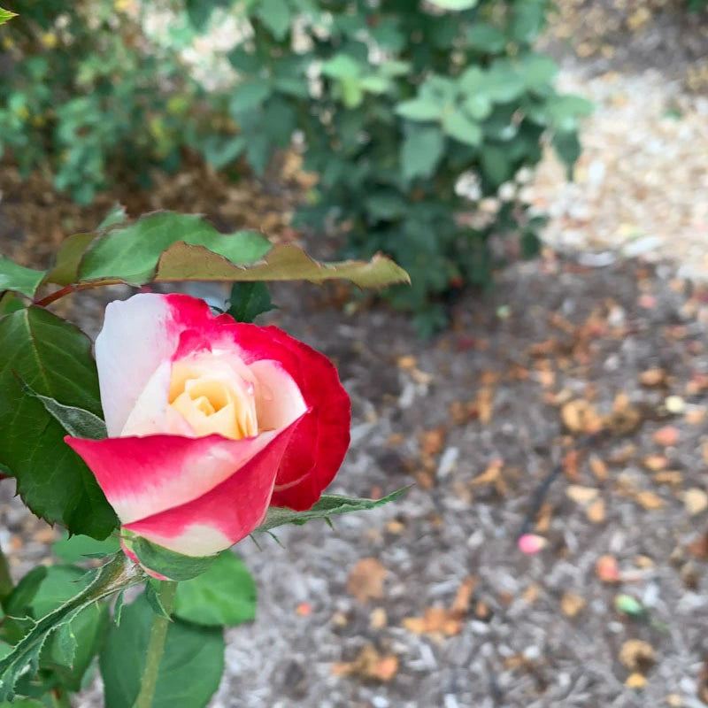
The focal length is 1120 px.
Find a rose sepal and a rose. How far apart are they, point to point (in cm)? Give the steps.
Rose sepal: at (163, 558), depth ≈ 30.4 cm
Rose: at (209, 421), depth ≈ 28.9 cm
Gap across the image ≈ 4.1 cm
Depth gap = 30.4 - 28.9 = 1.5 cm
Distance = √(gap across the image² + depth gap²) = √(4.1² + 1.5²) = 4.4 cm
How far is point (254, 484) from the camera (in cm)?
29.0
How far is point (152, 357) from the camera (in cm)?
30.9
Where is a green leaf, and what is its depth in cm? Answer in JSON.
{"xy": [275, 266], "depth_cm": 31.6}
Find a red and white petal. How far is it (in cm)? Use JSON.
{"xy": [165, 467], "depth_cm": 28.5}
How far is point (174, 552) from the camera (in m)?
0.304
